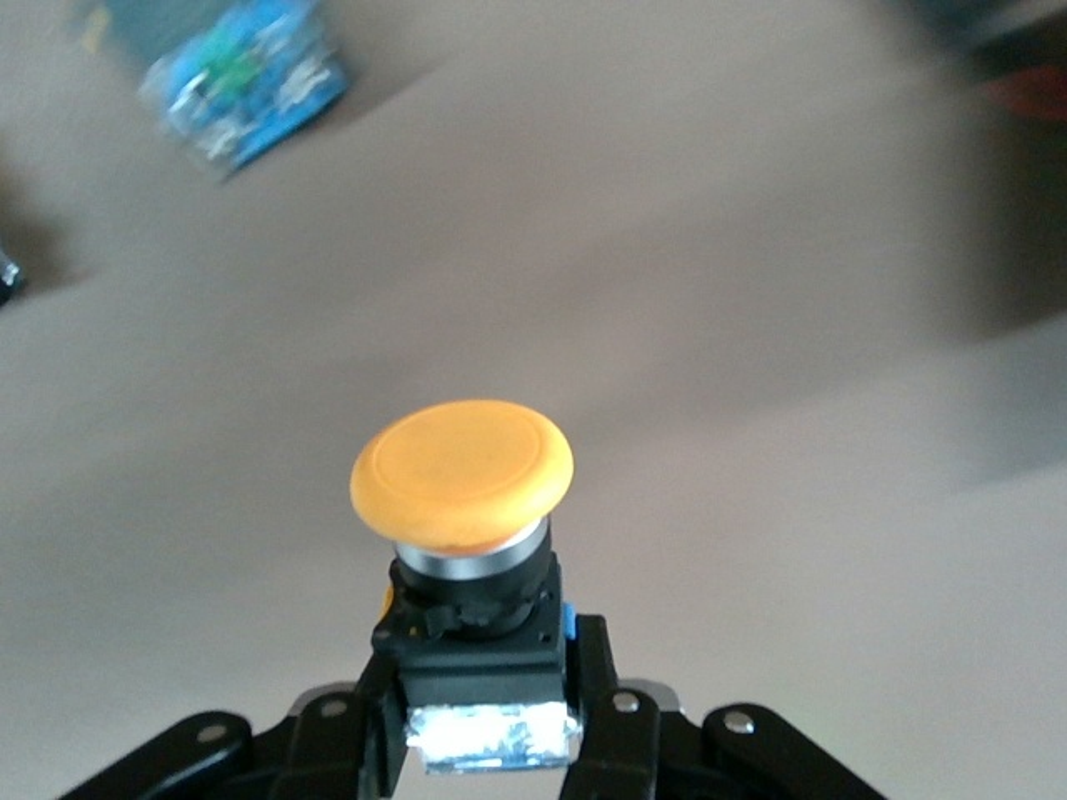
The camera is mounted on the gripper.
To fit around the yellow-capped button near (460, 474), the fingers should spread 3.6cm.
The z-distance from the camera to the yellow-capped button near (460, 474) is 10.4cm.
